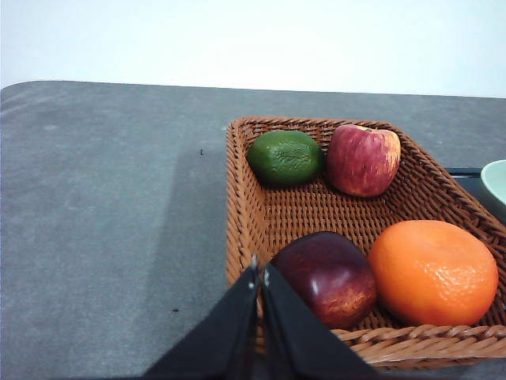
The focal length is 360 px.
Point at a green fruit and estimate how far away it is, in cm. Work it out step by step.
Pixel: (283, 157)
Opposite edges: (285, 131), (285, 184)
Apparent size = 184 - 131 = 53 px
Real size ≈ 5.5 cm
Depth = focal length * real size / apparent size = 360 * 5.5 / 53 = 37.4 cm
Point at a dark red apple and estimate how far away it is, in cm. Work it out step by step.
Pixel: (327, 271)
Opposite edges: (300, 238), (365, 316)
Apparent size = sqrt((365 - 300)^2 + (316 - 238)^2) = 102 px
Real size ≈ 5.8 cm
Depth = focal length * real size / apparent size = 360 * 5.8 / 102 = 20.5 cm
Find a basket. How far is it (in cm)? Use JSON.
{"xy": [267, 217], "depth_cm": 33.6}
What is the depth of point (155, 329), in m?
0.244
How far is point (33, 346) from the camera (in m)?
0.227
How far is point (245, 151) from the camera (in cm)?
38.3
